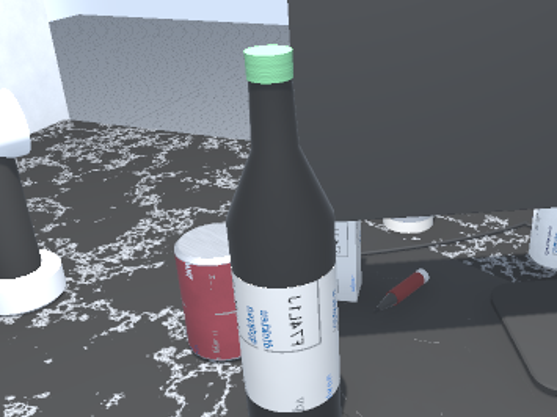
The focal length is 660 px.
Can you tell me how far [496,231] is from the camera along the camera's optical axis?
0.797m

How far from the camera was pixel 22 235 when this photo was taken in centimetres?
70.7

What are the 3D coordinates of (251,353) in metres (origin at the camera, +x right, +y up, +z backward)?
(-0.019, -0.106, -0.485)

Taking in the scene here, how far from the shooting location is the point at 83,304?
2.383 feet

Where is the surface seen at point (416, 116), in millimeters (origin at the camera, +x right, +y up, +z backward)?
(108, 72, -511)

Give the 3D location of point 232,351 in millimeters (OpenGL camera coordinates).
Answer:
(-41, -131, -612)

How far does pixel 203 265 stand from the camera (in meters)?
0.572

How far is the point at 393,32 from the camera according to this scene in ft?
1.584

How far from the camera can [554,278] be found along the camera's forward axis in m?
0.701

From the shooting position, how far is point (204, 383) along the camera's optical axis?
1.954 feet

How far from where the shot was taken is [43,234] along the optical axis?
88.4 centimetres

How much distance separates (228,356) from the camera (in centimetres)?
61.3
